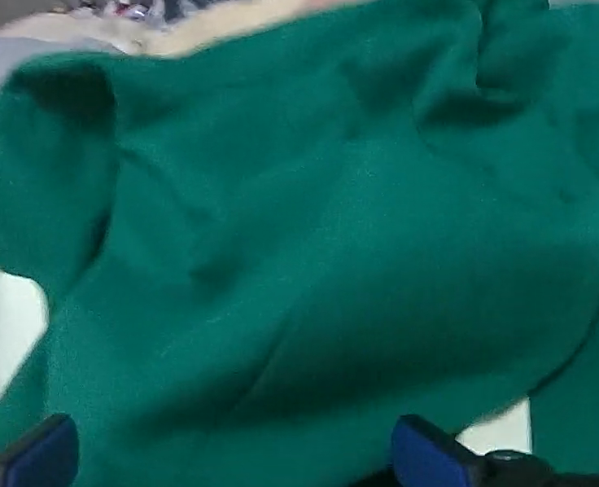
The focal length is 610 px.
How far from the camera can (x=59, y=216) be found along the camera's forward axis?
401 mm

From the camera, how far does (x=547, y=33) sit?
0.329 meters

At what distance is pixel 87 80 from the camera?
41.4 cm

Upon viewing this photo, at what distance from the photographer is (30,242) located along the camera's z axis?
389mm

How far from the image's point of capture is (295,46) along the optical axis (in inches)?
15.48

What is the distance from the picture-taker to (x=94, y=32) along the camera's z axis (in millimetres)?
791

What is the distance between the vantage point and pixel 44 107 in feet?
1.396

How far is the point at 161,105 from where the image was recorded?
0.401m
